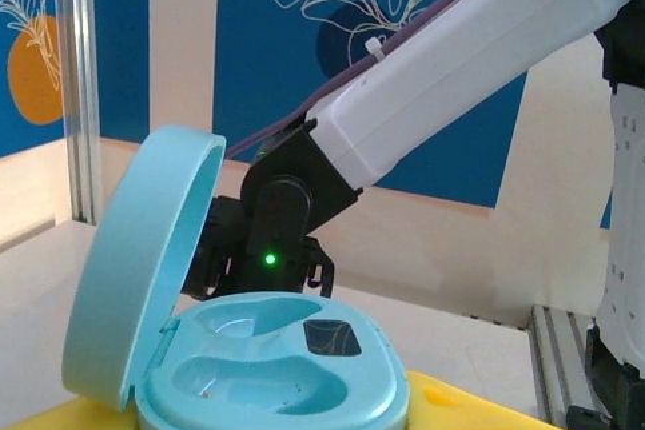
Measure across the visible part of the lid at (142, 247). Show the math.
Actual span ≈ 4.3 cm
Edge pixels: (89, 398), (186, 127)
Span in pixels = √((186 - 89)² + (398 - 127)²) = 288 px
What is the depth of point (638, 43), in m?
0.289
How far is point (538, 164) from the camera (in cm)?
65.4
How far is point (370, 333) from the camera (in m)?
0.090
